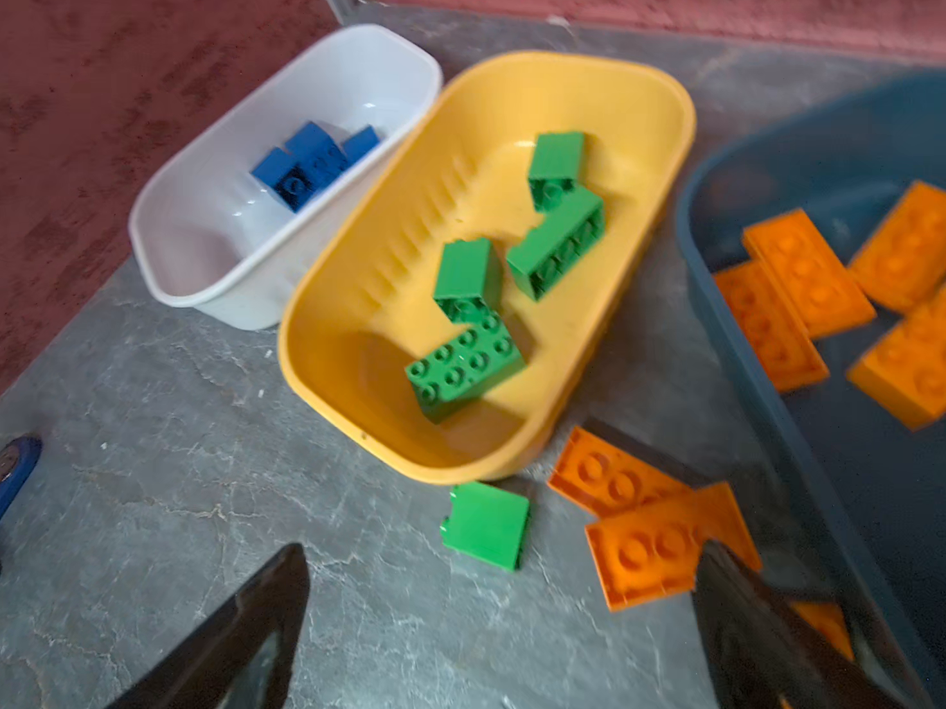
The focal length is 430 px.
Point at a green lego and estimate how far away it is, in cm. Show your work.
Pixel: (482, 528)
Edge pixels: (451, 513), (523, 535)
Size in pixels = sqrt((523 - 451)^2 + (535 - 513)^2) = 75 px
Real size: about 3.8 cm
Depth = focal length * real size / size in pixels = 430 * 3.8 / 75 = 21.8 cm
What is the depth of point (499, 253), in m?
0.298
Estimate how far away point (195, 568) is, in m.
0.265
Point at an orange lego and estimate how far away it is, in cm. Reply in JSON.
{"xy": [936, 354], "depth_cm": 18.5}
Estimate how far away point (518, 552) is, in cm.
21.0
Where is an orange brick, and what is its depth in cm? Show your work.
Pixel: (817, 284)
Edge pixels: (768, 220), (847, 328)
Size in pixels = sqrt((847 - 768)^2 + (328 - 220)^2) = 134 px
Real size: about 6.6 cm
Depth = focal length * real size / size in pixels = 430 * 6.6 / 134 = 21.2 cm
